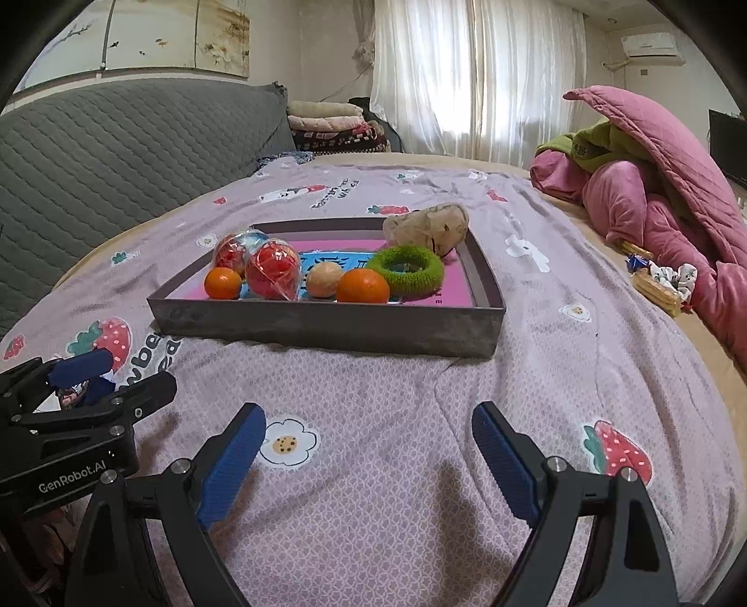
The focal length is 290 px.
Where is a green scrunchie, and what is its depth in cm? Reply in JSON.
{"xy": [421, 281], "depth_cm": 23.0}
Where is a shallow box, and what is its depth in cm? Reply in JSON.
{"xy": [460, 321], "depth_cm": 17.4}
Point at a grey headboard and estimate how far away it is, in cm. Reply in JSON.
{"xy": [203, 140], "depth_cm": 83.5}
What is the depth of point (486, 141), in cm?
214.4
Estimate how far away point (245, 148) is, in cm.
111.2
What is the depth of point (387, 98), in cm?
202.8
